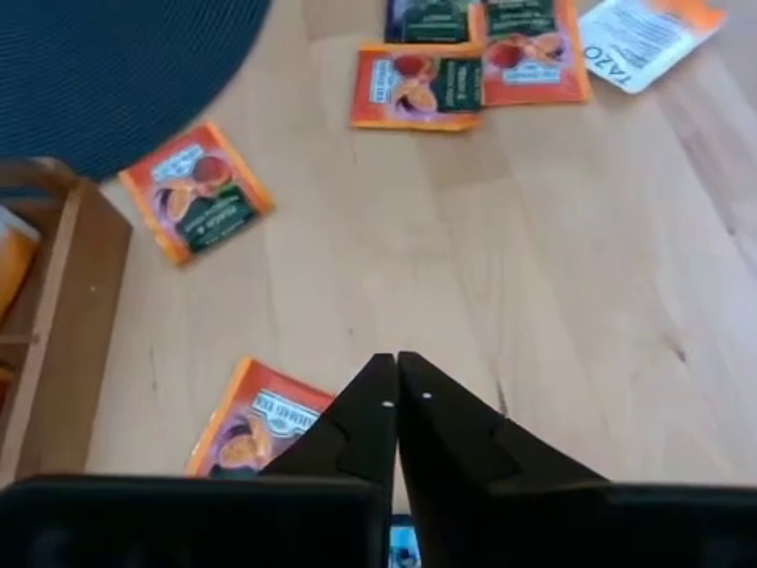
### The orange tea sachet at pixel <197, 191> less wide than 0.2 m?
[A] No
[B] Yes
[B]

